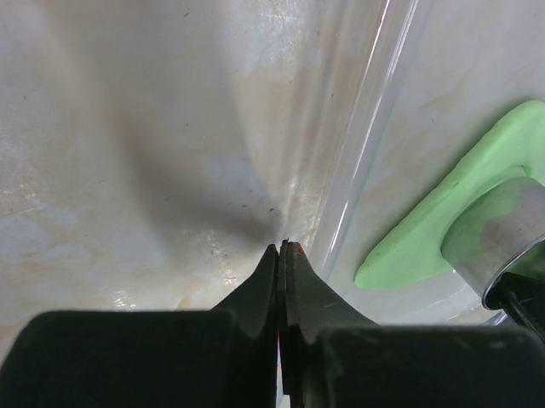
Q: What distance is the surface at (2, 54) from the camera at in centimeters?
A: 8
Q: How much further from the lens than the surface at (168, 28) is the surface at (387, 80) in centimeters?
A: 4
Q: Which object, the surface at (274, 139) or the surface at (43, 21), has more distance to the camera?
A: surface at (274, 139)
